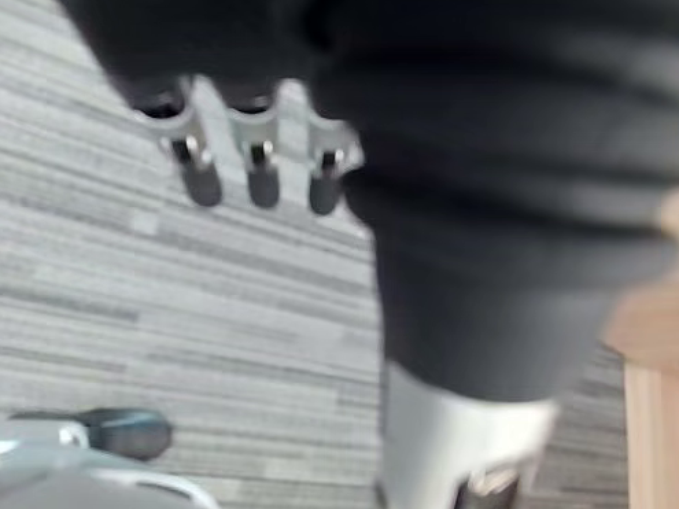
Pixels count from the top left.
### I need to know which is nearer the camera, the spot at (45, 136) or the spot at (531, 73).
The spot at (531, 73)

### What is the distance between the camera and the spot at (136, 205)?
60.6 cm

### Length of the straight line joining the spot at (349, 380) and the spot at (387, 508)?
60.3 cm

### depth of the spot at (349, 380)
67.9 cm

